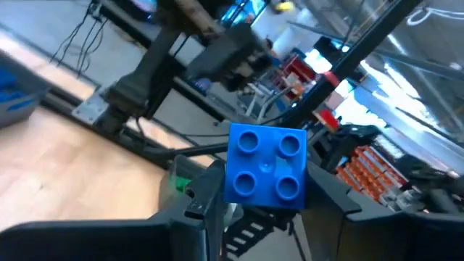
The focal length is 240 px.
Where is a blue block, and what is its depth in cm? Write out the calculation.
Pixel: (267, 166)
Opposite edges: (226, 162), (305, 169)
Apparent size = √((305 - 226)² + (169 - 162)²) = 79 px
Actual size ≈ 3.1 cm
Depth = focal length · actual size / apparent size = 240 · 3.1 / 79 = 9.4 cm
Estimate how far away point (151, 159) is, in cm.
61.8
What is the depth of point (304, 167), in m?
0.094
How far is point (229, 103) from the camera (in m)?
1.357
